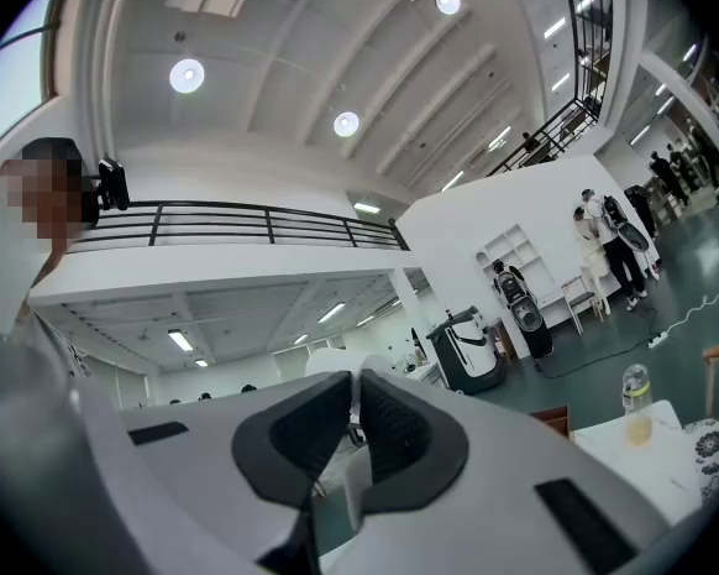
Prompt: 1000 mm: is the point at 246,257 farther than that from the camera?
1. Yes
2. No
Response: 1.

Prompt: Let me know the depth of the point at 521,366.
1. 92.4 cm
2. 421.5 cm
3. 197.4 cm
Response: 3.

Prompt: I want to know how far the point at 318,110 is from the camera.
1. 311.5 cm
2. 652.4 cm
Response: 1.

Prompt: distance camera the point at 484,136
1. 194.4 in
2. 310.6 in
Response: 1.

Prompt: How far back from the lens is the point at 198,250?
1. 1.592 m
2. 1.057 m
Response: 1.

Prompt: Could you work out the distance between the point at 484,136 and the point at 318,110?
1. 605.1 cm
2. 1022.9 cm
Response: 1.

